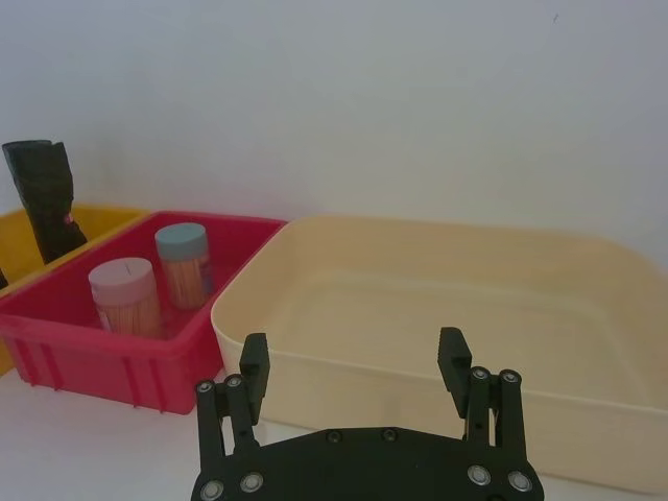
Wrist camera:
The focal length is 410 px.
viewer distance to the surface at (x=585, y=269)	44cm.
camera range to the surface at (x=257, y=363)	15cm.
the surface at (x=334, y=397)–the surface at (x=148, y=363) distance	13cm.
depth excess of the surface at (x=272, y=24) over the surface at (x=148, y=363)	13cm.
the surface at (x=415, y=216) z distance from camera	47cm.
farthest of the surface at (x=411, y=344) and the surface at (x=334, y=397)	The surface at (x=411, y=344).
